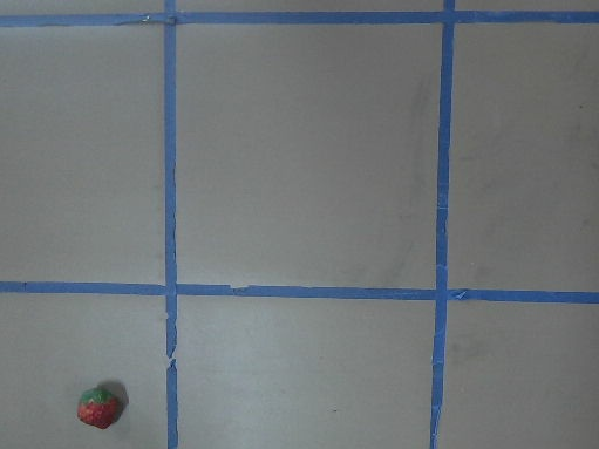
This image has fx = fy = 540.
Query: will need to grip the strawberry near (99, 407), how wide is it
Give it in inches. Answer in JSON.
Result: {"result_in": 1.3}
